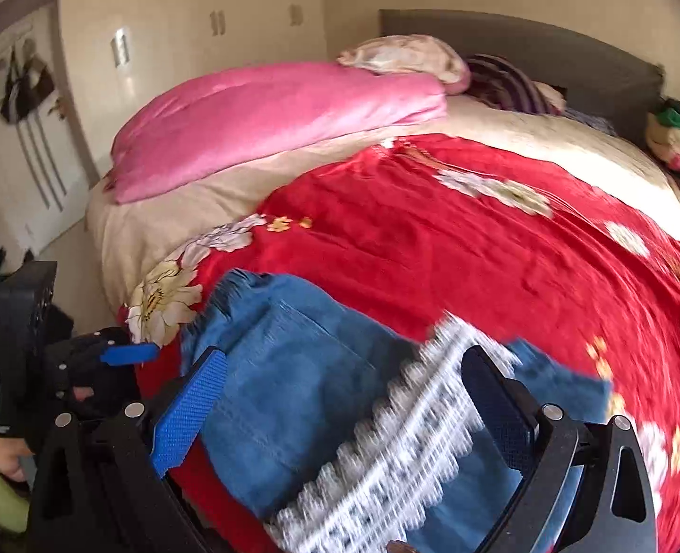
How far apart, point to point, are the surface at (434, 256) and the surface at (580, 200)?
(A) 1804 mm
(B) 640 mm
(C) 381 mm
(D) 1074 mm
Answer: (C) 381 mm
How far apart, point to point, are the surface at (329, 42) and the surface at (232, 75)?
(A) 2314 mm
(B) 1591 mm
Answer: (A) 2314 mm
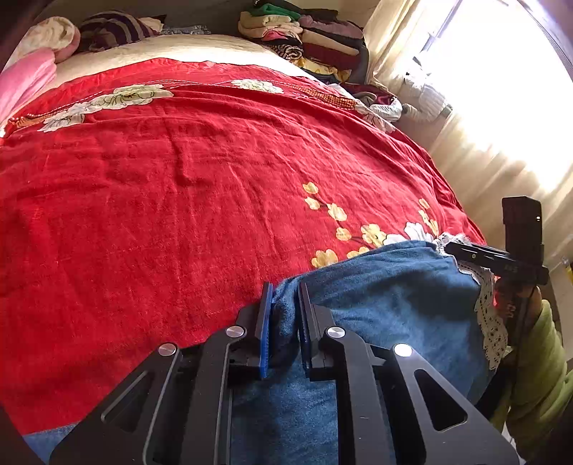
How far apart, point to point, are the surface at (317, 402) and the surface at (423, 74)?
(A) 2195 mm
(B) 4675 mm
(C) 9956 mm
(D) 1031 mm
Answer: (A) 2195 mm
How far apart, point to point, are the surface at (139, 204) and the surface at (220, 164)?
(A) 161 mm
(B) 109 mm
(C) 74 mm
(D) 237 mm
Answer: (C) 74 mm
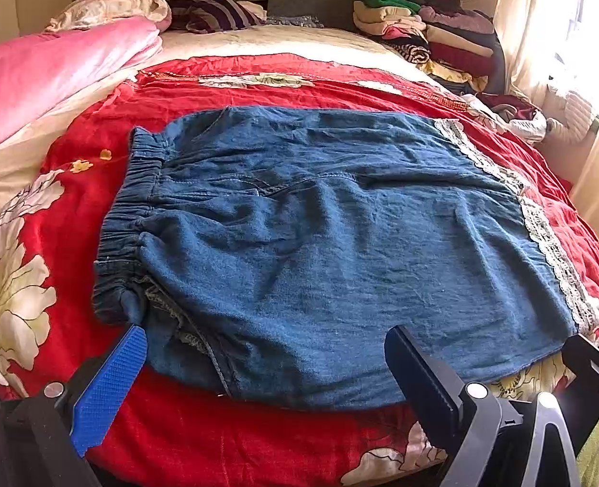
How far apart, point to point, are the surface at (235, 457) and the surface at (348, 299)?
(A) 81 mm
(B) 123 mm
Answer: (B) 123 mm
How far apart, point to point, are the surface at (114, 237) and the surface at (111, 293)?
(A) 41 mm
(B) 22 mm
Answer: (A) 41 mm
